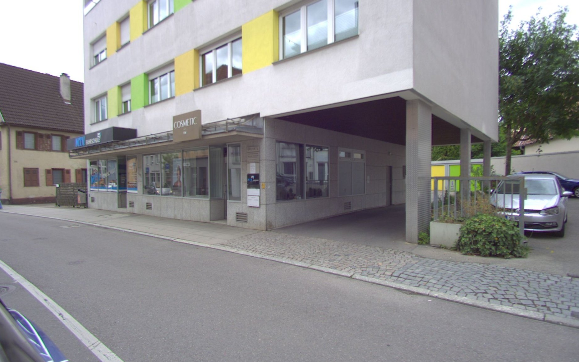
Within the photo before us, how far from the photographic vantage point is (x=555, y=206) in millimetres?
7330

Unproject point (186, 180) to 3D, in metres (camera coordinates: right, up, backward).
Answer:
(-3.98, 0.01, -11.96)

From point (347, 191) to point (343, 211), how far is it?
838 mm

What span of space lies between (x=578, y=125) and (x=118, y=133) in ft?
69.0

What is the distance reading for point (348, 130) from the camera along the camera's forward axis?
39.3ft

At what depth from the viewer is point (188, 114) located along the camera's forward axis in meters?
9.03

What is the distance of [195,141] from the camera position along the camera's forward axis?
9840 millimetres

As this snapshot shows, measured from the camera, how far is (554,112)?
48.7 feet

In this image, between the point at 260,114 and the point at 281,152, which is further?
the point at 281,152

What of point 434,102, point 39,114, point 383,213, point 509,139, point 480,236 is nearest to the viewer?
point 480,236

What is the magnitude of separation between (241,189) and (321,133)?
3337 mm

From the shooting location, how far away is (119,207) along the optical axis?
15.1 meters

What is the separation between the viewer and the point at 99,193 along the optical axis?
1672 centimetres

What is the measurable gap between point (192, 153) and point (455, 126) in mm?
9775

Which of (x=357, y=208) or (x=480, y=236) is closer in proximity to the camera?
(x=480, y=236)

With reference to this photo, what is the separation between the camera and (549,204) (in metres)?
7.38

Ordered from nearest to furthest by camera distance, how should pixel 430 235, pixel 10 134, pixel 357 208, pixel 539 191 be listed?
pixel 430 235
pixel 539 191
pixel 357 208
pixel 10 134

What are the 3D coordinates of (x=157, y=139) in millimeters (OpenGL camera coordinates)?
(-5444, 1671, -12687)

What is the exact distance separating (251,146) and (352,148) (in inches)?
200

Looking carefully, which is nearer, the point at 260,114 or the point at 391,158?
the point at 260,114

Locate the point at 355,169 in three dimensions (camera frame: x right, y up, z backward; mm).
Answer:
(2694, 452, -12757)

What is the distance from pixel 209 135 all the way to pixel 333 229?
4221mm

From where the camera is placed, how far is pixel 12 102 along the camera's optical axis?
23.4m
